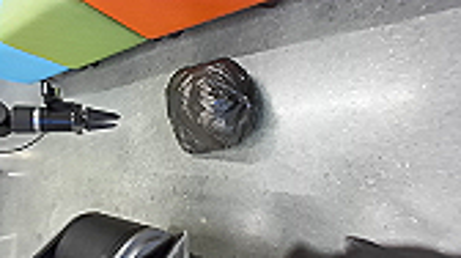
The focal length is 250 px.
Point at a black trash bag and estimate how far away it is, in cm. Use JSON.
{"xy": [212, 100], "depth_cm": 68.7}
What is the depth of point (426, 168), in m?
0.58
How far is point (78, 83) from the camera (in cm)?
148.8
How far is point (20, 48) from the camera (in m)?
1.07
